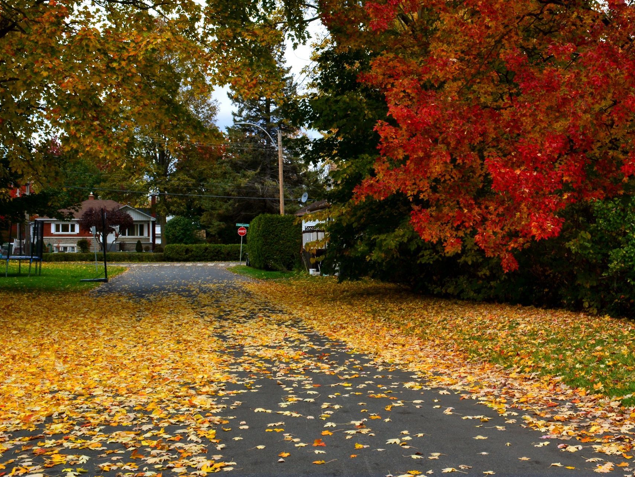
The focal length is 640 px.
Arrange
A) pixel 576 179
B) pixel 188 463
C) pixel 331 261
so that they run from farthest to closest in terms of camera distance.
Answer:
pixel 331 261
pixel 576 179
pixel 188 463

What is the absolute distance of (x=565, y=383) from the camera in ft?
24.0

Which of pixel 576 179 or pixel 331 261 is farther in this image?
pixel 331 261

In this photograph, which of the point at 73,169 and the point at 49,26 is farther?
the point at 73,169

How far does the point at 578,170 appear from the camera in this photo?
359 inches

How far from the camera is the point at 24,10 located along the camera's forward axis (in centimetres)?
1341

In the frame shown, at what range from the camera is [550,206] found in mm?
8925

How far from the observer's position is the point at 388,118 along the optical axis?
15.3 metres

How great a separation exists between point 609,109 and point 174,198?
53.9 metres

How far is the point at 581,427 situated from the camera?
5670 mm

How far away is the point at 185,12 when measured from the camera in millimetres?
16180

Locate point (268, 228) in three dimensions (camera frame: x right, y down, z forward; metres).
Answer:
(-2.45, -0.50, 32.17)

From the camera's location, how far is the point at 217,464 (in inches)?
182

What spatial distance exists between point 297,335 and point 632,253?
18.8ft

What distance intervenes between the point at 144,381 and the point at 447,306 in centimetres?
847

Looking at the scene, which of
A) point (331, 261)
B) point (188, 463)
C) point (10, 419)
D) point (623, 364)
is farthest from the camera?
point (331, 261)

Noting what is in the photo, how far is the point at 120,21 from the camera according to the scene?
51.6 feet

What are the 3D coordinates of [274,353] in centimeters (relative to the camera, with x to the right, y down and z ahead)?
(-65, 172, 964)

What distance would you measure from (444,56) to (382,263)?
6.97 metres

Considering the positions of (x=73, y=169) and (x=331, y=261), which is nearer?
(x=331, y=261)

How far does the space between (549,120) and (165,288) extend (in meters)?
16.2

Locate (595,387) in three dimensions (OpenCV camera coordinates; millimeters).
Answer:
(2945, 1576, 6899)

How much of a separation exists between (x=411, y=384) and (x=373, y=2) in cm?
807
